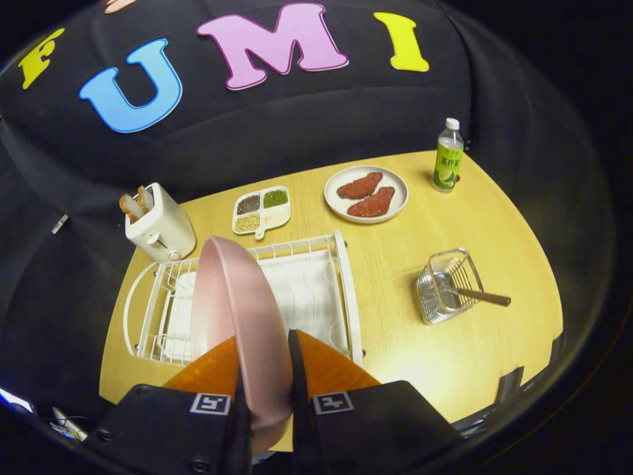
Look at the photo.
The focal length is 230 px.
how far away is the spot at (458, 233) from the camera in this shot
Roughly 452mm
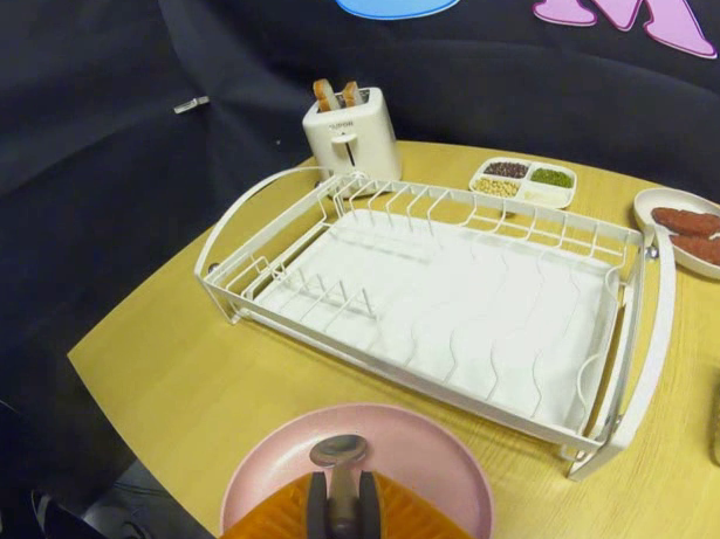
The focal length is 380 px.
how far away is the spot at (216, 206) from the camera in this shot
Roughly 1011mm
